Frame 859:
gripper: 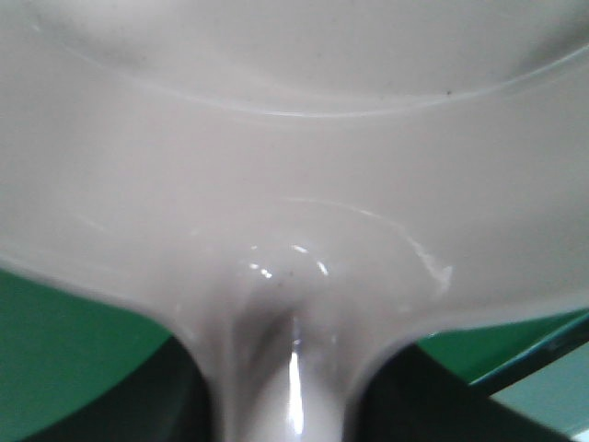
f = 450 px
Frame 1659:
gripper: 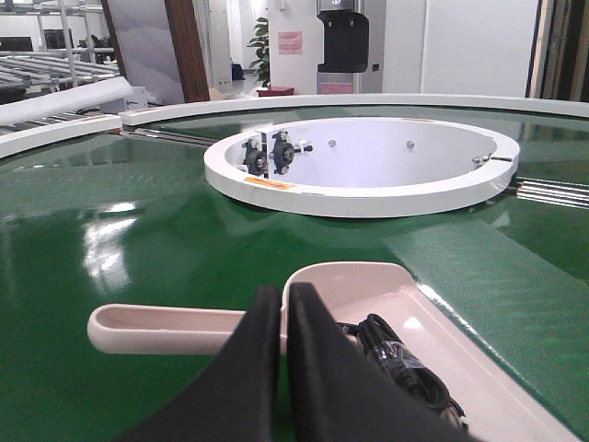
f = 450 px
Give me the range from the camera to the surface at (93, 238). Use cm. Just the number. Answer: 60.7
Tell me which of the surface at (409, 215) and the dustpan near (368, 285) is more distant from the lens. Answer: surface at (409, 215)
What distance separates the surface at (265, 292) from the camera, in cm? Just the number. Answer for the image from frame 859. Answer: 10.9
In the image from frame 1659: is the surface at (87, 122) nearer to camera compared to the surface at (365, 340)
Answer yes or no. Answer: No
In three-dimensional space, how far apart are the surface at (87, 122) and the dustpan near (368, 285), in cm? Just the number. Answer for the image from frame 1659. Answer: 108.9
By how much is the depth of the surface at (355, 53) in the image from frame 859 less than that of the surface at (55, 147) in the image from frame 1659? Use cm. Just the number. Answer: 103.5
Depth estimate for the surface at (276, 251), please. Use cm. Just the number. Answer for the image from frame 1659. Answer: 55.3
